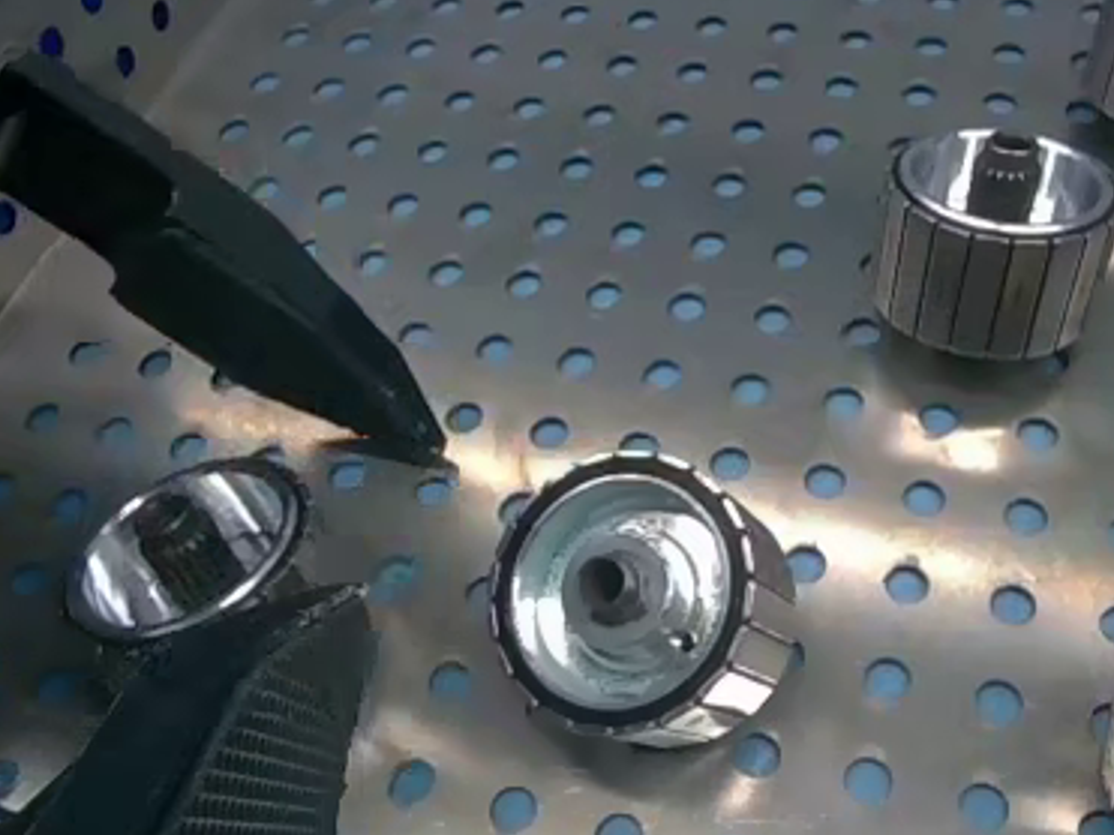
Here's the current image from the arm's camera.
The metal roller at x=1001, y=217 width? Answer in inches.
1.4 inches
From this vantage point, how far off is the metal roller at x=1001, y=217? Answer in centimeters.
18.8 centimeters
